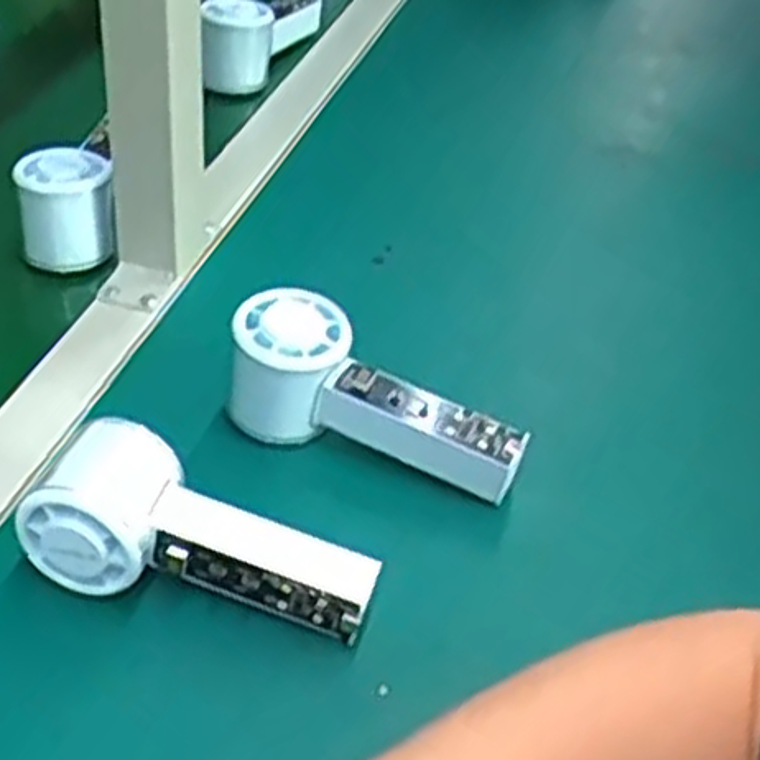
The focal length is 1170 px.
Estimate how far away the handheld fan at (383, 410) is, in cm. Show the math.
Endpoints: (232, 357), (530, 438)
Real size ~ 15.3 cm
Size in pixels = sqrt((530 - 232)**2 + (438 - 357)**2) = 309 px
Depth = focal length * real size / size in pixels = 1170 * 15.3 / 309 = 57.9 cm
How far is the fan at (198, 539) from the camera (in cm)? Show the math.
Endpoints: (49, 469), (352, 644)
Real size ~ 15.2 cm
Size in pixels = sqrt((352 - 49)**2 + (644 - 469)**2) = 350 px
Depth = focal length * real size / size in pixels = 1170 * 15.2 / 350 = 50.8 cm
